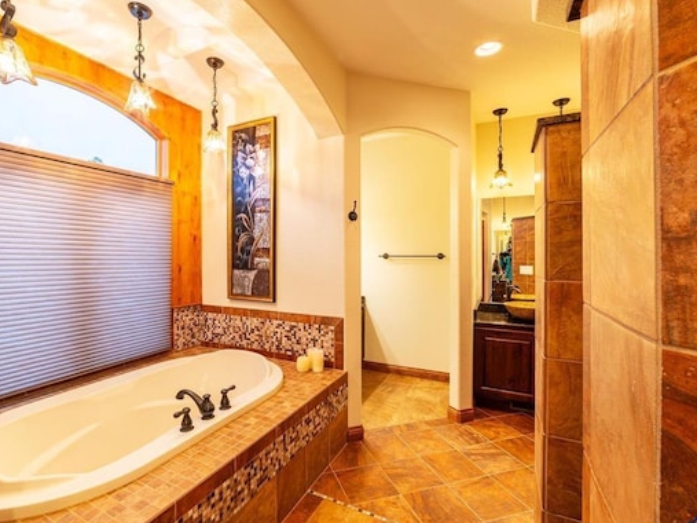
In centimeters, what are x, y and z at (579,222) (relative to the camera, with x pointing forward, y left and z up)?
(121, -75, 13)

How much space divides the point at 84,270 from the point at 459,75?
305 centimetres

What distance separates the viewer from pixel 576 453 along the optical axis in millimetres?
1221

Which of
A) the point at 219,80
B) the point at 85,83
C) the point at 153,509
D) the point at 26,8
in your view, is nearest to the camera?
the point at 153,509

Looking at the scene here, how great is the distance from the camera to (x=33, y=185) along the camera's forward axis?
1.86m

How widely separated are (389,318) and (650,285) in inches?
146

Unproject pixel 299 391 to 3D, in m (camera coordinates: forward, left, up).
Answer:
(2.13, 0.33, -0.84)

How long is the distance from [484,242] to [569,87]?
1.54 metres

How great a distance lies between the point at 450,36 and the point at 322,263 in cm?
168

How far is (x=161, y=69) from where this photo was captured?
242 centimetres

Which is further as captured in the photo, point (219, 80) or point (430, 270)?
point (430, 270)

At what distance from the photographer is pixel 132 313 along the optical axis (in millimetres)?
2488

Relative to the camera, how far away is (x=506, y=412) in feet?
10.3

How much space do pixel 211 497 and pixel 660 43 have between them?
1732 millimetres

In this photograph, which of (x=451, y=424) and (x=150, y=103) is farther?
(x=451, y=424)

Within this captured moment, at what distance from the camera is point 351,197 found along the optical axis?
102 inches

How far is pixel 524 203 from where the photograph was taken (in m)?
3.70

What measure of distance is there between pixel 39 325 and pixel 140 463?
1.31 meters

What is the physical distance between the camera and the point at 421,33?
2157 millimetres

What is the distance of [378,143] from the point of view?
4102 mm

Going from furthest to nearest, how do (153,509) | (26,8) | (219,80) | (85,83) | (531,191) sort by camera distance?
1. (531,191)
2. (219,80)
3. (85,83)
4. (26,8)
5. (153,509)

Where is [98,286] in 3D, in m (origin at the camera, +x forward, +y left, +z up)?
(2.23, 1.80, -0.18)
